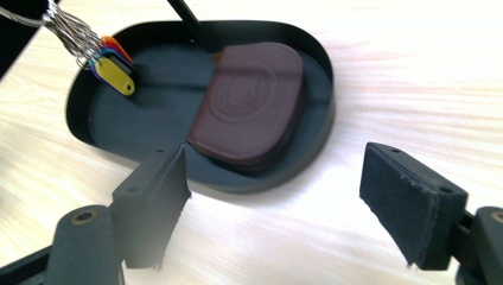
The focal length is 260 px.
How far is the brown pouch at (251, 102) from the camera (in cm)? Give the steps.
Real size ≈ 11.2 cm
Edge pixels: (229, 164), (274, 43)
Size in pixels = √((274 − 229)² + (164 − 43)²) = 129 px
Distance from the camera = focal length × real size ÷ size in pixels = 260 × 11.2 ÷ 129 = 22.6 cm
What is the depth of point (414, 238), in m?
0.073
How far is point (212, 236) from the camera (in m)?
0.201
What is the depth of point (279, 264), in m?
0.178
